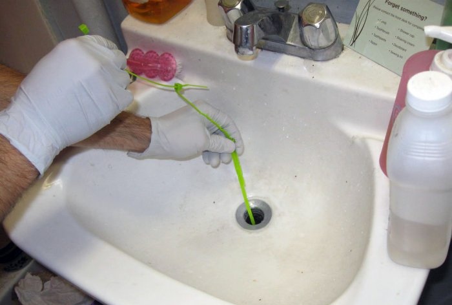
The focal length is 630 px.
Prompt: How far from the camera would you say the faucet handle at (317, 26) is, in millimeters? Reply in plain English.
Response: The camera is 896 mm from the faucet handle at (317, 26).

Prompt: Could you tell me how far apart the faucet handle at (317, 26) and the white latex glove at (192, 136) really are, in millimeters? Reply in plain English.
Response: It's about 276 mm.

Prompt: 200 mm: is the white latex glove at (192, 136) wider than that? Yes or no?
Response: no

